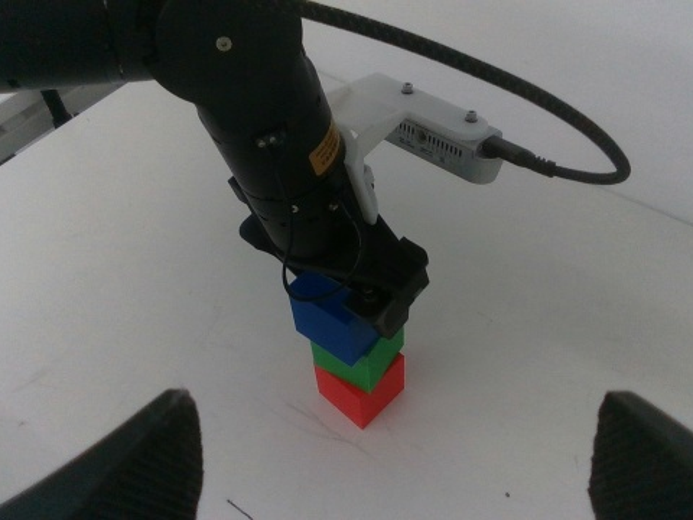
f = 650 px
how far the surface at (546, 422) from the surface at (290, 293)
23.9 cm.
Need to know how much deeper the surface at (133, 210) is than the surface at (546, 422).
16.6 cm.
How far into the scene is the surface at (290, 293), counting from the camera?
41.3 cm.
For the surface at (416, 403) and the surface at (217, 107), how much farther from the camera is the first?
26.9 cm.
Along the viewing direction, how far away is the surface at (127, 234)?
65.4 cm.
